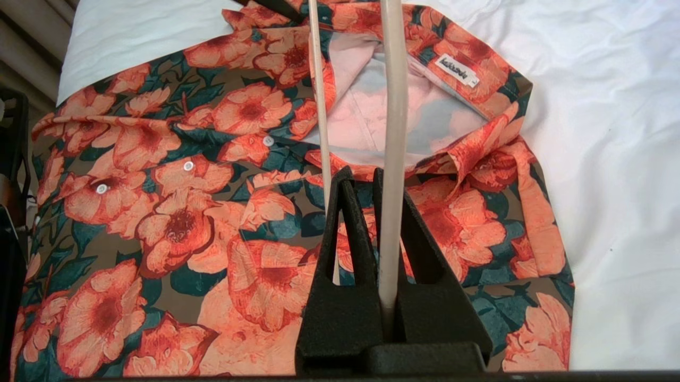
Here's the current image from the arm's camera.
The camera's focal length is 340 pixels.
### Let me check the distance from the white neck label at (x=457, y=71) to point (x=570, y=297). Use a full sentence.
A straight line from the white neck label at (x=457, y=71) to point (x=570, y=297) would be 23.1 cm long.

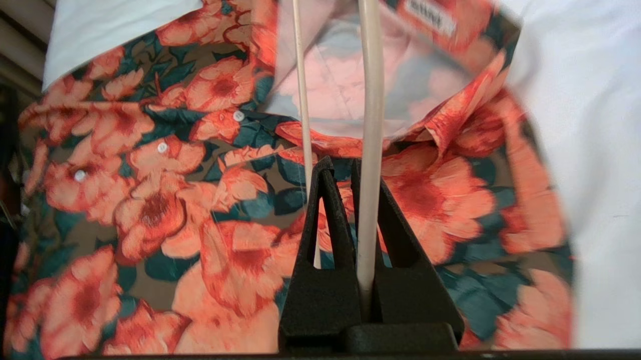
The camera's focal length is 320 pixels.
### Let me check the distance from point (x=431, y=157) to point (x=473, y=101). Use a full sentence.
A straight line from point (x=431, y=157) to point (x=473, y=101) would be 5.1 cm long.

